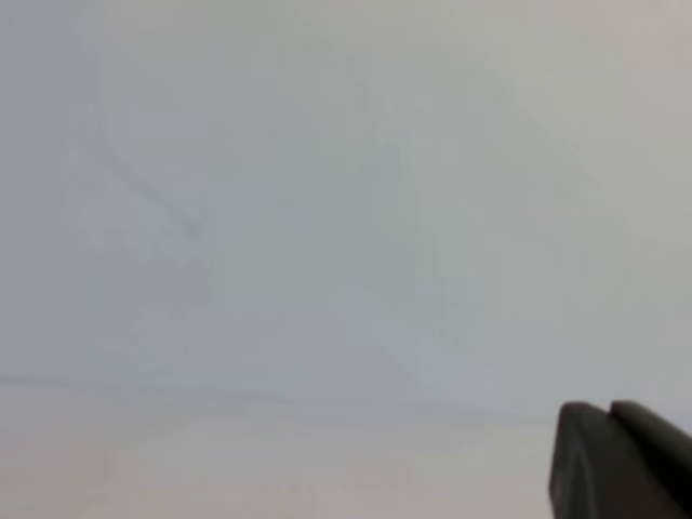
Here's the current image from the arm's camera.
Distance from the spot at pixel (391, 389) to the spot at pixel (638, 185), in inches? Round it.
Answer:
11 in
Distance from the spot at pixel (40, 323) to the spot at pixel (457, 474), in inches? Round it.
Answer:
17 in
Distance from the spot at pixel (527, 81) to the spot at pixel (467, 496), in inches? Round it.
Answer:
13 in
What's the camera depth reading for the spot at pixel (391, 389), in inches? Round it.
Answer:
25 in
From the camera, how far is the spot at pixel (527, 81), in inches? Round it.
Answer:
21 in
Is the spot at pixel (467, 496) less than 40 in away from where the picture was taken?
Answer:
yes
